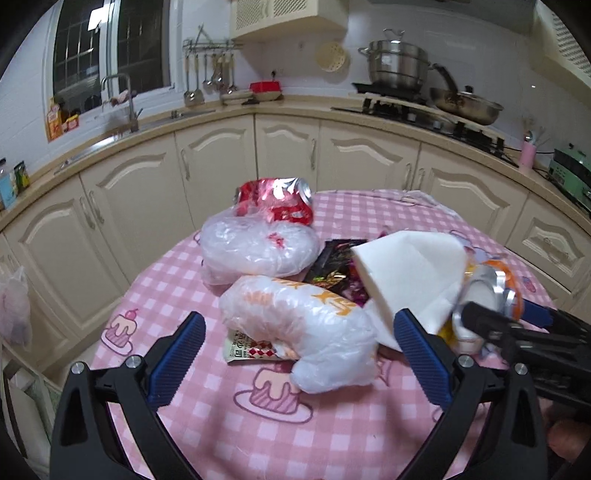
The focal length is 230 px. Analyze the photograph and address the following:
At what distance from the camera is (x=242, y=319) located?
146mm

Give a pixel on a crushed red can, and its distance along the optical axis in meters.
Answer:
(276, 201), 0.274 meters

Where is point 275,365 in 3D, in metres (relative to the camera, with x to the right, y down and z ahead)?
(-0.015, 0.094, 0.154)

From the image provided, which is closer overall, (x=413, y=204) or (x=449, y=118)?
(x=413, y=204)

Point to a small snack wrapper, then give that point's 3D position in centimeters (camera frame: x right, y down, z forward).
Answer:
(248, 348), at (-3.5, 8.1, 15.5)

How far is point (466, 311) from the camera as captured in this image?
116 millimetres

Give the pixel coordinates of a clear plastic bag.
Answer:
[259, 246]

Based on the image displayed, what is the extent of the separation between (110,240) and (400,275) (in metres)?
1.02

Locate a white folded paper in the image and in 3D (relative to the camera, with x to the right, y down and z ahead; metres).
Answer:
[408,270], at (0.084, 0.022, 0.155)

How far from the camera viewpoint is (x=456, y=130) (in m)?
0.71

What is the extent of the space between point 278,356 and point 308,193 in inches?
7.68

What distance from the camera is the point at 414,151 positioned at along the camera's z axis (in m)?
0.65

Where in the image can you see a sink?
(109, 142)

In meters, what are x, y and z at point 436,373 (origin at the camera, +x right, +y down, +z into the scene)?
(0.052, 0.049, 0.063)

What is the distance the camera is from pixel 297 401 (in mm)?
130

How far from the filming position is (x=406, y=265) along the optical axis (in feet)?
0.51

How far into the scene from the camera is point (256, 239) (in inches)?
8.19

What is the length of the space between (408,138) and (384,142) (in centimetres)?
9.2

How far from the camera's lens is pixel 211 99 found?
4.325 ft

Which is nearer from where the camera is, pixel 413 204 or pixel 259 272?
pixel 259 272

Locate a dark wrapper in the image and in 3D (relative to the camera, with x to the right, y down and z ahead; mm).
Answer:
[334,270], at (36, 29, 212)

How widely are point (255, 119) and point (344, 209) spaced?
96.0 cm

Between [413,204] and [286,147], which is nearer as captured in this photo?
[413,204]
